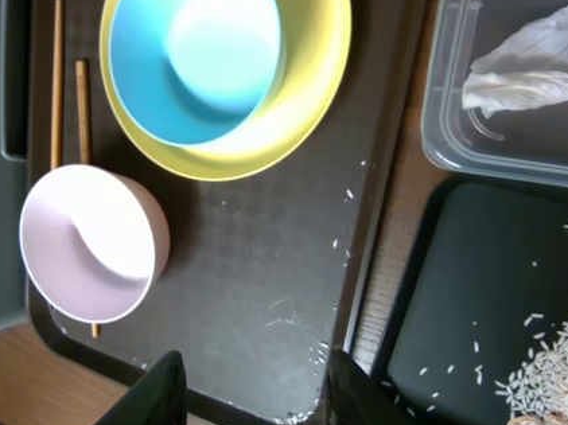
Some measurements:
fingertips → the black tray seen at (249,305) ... 240 mm
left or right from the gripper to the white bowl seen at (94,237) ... left
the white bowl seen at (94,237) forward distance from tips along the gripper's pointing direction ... 261 mm
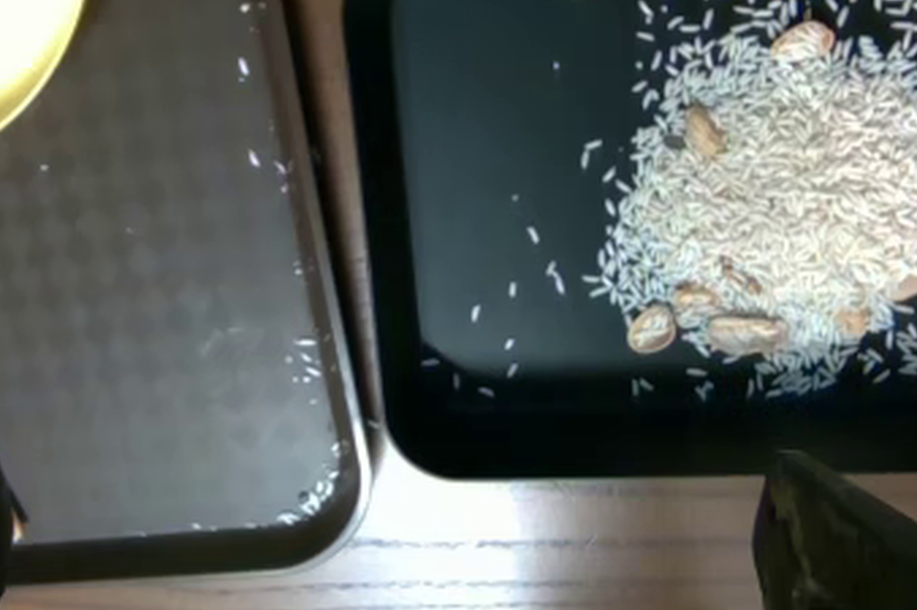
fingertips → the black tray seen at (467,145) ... 239 mm
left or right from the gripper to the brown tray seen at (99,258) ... left
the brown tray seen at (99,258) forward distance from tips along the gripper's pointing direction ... 243 mm
